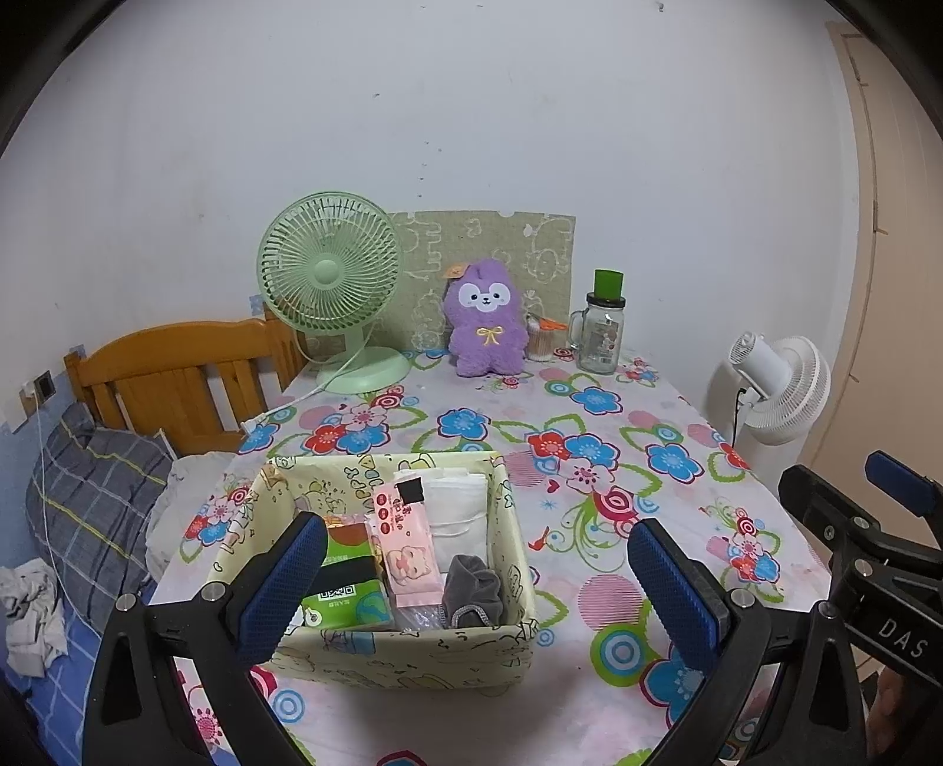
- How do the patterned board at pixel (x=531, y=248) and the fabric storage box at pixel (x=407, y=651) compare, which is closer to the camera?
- The fabric storage box
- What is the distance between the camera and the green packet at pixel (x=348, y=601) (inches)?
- About 7 inches
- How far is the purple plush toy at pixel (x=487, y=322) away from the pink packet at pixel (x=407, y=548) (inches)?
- About 18 inches
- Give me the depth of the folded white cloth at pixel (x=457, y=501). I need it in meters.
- About 0.26 meters
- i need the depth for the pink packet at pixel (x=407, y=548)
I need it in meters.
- About 0.24 meters
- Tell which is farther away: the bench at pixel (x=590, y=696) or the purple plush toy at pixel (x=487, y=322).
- The purple plush toy
